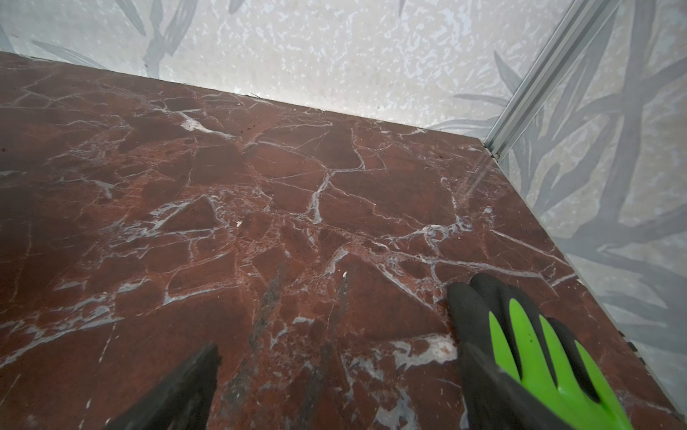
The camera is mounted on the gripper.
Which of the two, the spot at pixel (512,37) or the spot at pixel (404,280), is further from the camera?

My answer is the spot at pixel (512,37).

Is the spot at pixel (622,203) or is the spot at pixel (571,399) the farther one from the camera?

The farther one is the spot at pixel (622,203).

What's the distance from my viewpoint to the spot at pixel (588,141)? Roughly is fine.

About 32 centimeters from the camera.

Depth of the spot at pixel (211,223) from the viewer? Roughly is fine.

I'd say 21 centimeters.

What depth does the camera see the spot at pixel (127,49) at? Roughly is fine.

About 37 centimeters.

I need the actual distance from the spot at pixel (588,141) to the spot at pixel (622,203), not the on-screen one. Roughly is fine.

~9 centimeters

